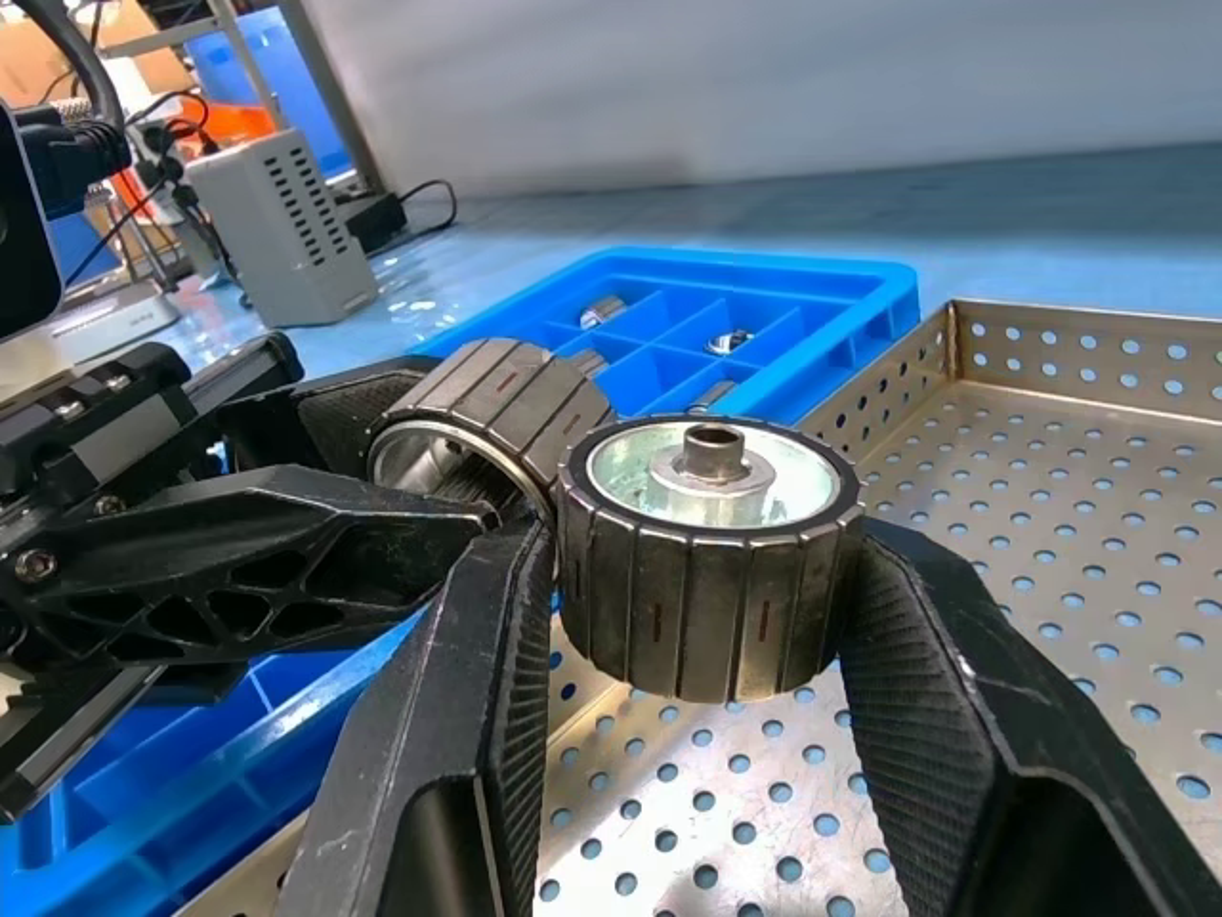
the ribbed metal roller physical width:
33 millimetres
camera range to the ribbed metal roller:
76 millimetres
